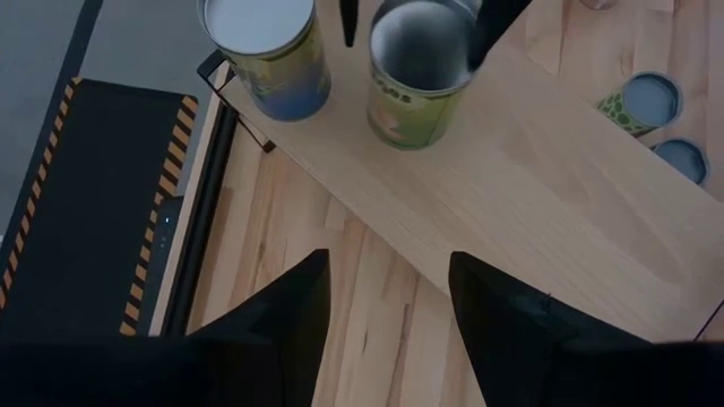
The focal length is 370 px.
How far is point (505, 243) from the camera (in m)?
0.28
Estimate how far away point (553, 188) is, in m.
0.29
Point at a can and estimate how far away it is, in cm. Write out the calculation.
Position in the image: (645, 106)
Edges: (627, 82), (661, 127)
Size in the image = sqrt((661 - 627)^2 + (127 - 82)^2) = 56 px
True size: about 6.1 cm
Depth = focal length * true size / size in the image = 370 * 6.1 / 56 = 40.3 cm
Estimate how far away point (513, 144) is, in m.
0.29
